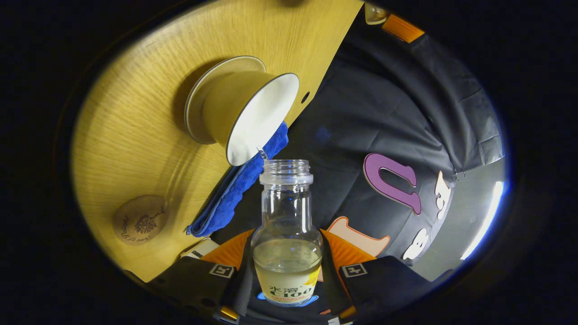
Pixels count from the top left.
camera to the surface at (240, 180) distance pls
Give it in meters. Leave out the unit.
0.336
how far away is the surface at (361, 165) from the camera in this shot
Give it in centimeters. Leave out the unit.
52.7
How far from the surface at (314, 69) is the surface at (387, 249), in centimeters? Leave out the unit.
99.2
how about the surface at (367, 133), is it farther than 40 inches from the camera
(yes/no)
No.
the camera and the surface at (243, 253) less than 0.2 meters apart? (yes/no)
Yes.
